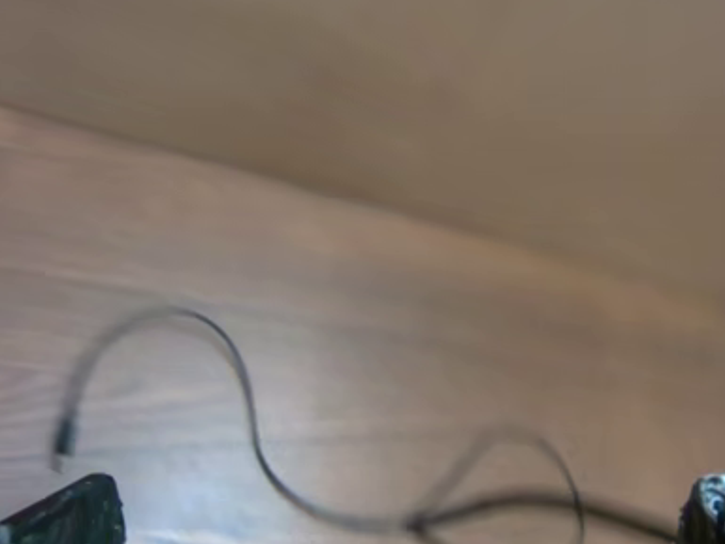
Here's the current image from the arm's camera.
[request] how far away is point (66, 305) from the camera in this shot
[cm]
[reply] Point (66, 305) sits about 55.9 centimetres away.
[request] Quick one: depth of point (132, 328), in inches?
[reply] 22.5 inches.
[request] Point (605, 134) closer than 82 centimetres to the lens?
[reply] yep
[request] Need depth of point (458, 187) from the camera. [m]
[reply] About 0.718 metres from the camera.
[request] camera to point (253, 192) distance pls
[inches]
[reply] It's 27.0 inches away.
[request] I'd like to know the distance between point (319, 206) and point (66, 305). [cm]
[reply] My estimate is 28.2 centimetres.
